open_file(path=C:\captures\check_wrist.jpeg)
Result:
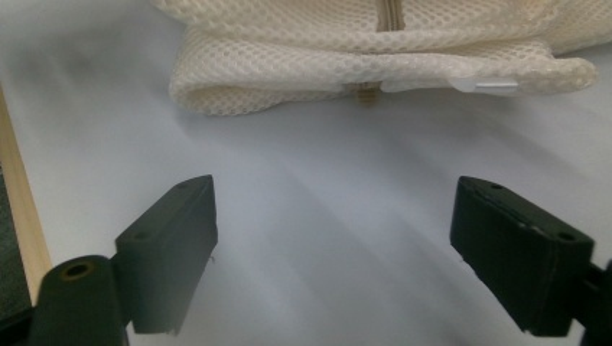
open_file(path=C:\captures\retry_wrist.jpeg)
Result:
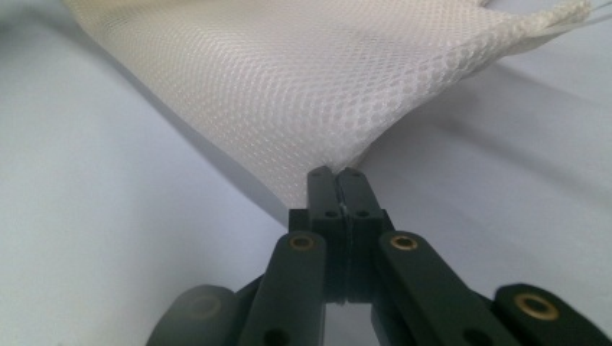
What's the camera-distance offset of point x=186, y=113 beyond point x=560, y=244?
4.3 cm.
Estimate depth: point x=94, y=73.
22.8 cm.
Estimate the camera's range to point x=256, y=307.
5.2 cm.
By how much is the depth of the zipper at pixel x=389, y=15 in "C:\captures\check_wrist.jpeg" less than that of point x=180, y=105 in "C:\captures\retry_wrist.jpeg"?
2.5 cm.
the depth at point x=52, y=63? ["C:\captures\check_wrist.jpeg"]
21.7 cm.
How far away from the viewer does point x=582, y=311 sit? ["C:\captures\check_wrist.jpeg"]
6.3 cm.
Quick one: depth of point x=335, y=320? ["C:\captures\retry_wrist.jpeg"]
12.6 cm.
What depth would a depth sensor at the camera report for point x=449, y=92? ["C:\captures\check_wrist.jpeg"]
17.5 cm.
